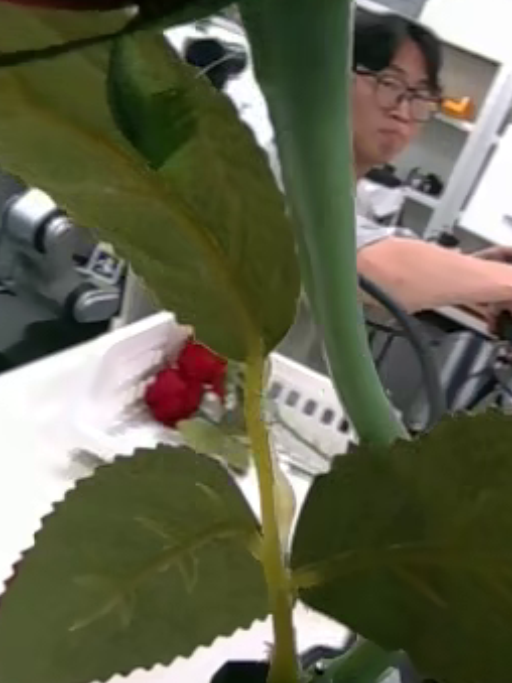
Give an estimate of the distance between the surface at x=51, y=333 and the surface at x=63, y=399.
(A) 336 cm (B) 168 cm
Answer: (B) 168 cm
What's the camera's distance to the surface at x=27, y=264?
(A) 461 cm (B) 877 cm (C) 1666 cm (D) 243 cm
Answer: (D) 243 cm
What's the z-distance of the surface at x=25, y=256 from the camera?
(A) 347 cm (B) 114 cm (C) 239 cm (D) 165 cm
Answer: (C) 239 cm
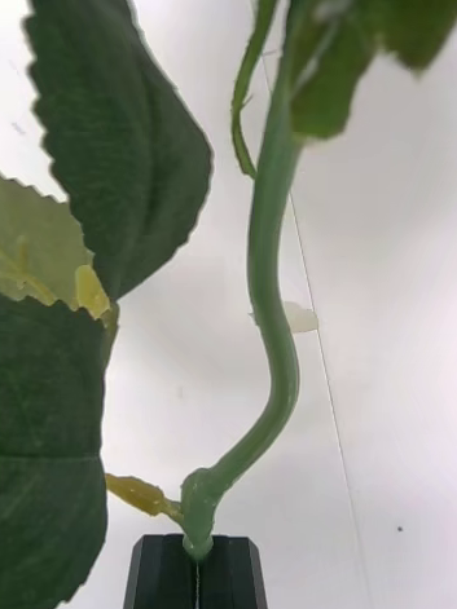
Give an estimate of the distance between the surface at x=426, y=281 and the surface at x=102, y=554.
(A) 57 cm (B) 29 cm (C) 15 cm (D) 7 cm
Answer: (C) 15 cm
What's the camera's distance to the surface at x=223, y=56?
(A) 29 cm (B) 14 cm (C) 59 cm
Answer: (B) 14 cm
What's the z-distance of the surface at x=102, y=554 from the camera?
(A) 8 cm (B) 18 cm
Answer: (B) 18 cm
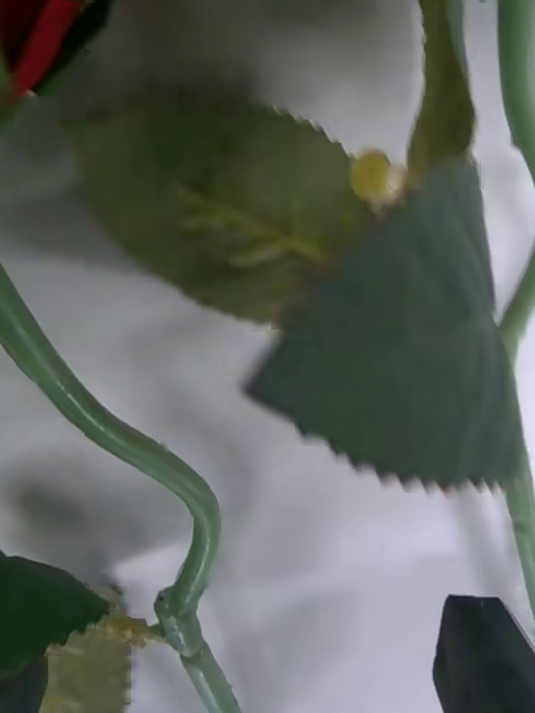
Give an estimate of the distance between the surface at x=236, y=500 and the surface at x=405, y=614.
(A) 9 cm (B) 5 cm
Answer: (B) 5 cm
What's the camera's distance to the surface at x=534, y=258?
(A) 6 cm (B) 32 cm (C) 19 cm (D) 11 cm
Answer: (D) 11 cm
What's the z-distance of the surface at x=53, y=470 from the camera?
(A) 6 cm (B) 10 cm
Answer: (B) 10 cm
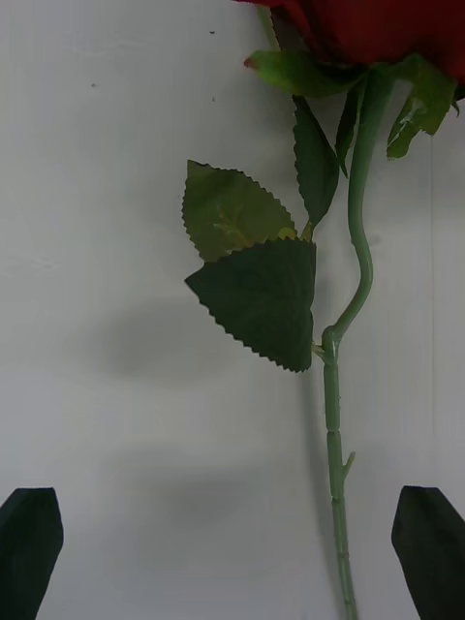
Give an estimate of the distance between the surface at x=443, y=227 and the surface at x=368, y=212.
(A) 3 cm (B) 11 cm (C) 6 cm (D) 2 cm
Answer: (A) 3 cm
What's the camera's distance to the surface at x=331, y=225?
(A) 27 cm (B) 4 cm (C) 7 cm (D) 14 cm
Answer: (D) 14 cm
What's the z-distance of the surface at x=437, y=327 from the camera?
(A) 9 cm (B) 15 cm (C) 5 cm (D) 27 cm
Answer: (B) 15 cm
